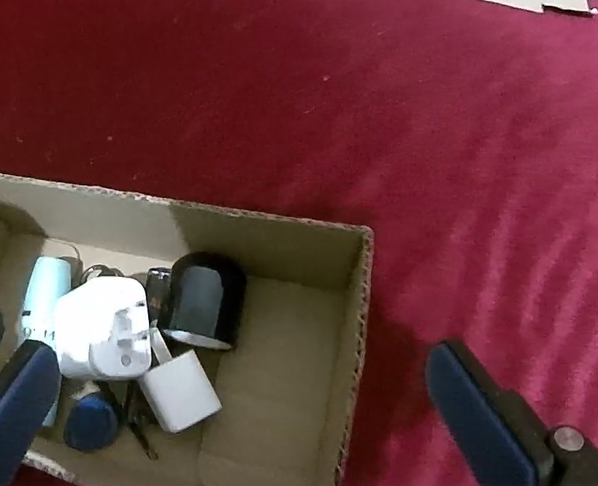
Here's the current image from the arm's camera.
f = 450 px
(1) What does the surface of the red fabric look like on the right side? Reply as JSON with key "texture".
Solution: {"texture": "wrinkled, with soft folds"}
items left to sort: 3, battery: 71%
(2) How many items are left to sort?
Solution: There are 3 items left to sort.
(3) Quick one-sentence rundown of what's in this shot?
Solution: A gripper is over an open cardboard box of small items, including white plug adapters and a black cylindrical object, sitting on red fabric.
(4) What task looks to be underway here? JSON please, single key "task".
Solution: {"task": "picking items from or placing items into a cardboard box"}
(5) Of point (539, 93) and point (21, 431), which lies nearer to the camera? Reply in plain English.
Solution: Depth-wise, of point (539, 93) and point (21, 431), the nearer is point (21, 431).
